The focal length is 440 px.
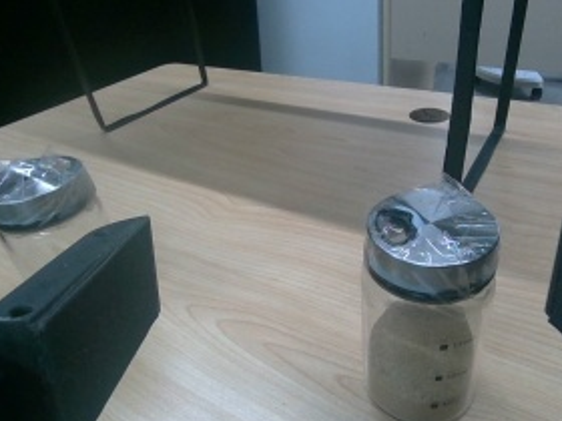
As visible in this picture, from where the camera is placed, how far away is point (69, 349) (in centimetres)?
6.6

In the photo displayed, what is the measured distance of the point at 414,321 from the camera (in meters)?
0.20

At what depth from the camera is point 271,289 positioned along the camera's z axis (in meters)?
0.35

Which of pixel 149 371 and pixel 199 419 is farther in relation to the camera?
pixel 149 371

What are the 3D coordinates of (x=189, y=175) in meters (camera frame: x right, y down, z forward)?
(-0.107, -0.041, 0.524)

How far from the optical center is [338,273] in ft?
1.16

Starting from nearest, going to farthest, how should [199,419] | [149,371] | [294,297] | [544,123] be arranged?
1. [199,419]
2. [149,371]
3. [294,297]
4. [544,123]

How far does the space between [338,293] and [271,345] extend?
67 millimetres

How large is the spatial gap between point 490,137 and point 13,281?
0.53 m

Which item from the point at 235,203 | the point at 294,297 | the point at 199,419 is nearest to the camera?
the point at 199,419

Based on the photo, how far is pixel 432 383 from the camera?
21.7 centimetres

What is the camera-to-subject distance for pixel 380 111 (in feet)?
2.06

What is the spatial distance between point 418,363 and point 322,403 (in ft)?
0.25

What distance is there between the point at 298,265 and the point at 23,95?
1261mm

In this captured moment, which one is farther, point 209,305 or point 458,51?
point 209,305

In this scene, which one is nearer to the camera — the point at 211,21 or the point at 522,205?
the point at 522,205

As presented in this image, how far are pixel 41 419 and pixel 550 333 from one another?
30.6 centimetres

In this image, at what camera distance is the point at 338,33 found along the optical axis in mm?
1825

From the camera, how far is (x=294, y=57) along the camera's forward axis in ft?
6.65

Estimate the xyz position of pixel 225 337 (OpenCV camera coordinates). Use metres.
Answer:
(-0.038, 0.090, 0.313)

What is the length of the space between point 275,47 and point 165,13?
0.61m

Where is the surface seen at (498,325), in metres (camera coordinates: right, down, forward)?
(0.149, 0.079, 0.288)

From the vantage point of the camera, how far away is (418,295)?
18.8 centimetres
